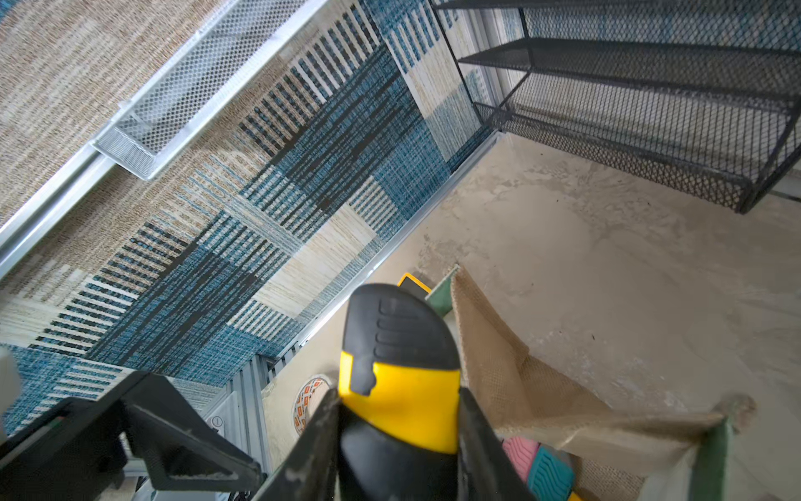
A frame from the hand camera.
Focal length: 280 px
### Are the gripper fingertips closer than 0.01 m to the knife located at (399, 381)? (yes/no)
No.

